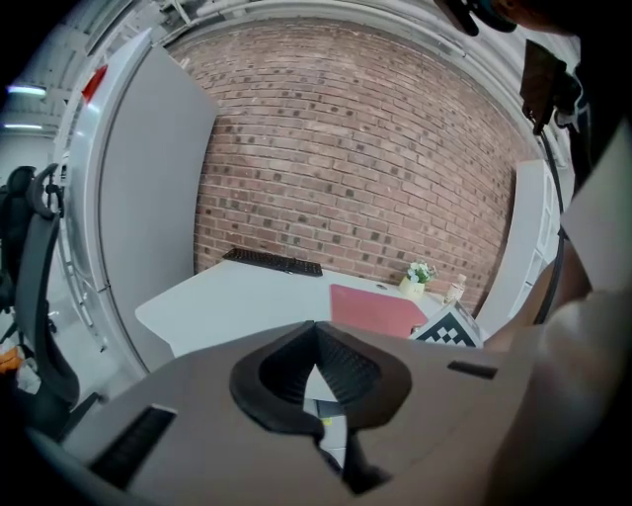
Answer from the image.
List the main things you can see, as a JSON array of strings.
["brick wall", "white desk", "black keyboard", "pink mat", "potted plant with white flowers", "black and white checkered board", "black office chair", "grey partition"]
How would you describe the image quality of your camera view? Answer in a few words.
Strong fisheye distortion, dark corners, slightly soft.
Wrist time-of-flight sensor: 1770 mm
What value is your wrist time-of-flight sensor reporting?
My wrist time-of-flight sensor is reporting 1770 mm.
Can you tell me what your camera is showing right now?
A wide fisheye view shows a white desk with a few items on it against a brick wall, with a gripper in the foreground and an office chair off to the left.
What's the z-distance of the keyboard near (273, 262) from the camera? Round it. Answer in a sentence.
From the viewpoint of this photo, the keyboard near (273, 262) is 0.64 meters away.
